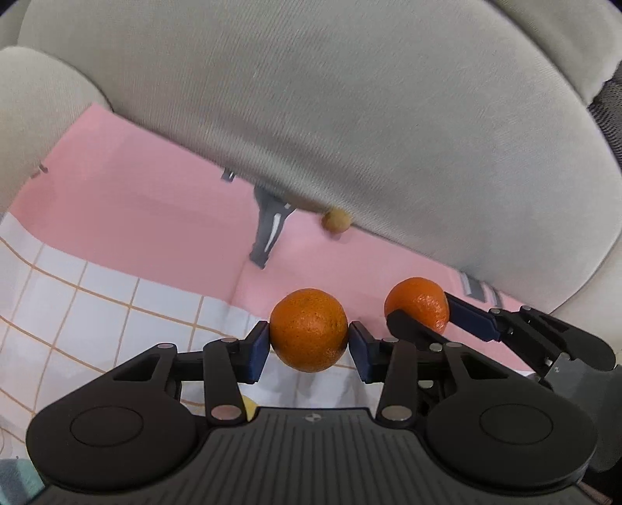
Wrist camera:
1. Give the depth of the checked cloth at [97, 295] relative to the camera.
0.157 m.
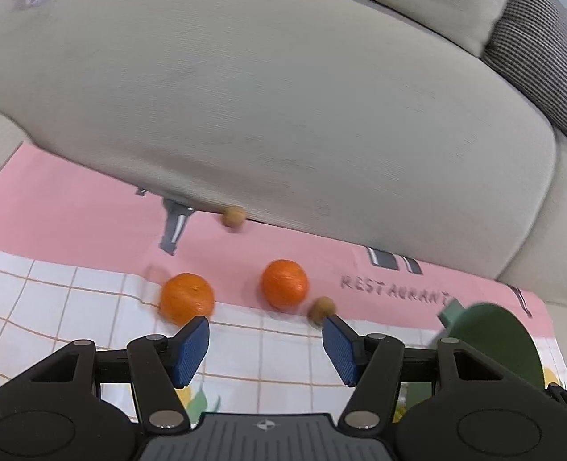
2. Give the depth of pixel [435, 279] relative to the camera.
0.426 m.
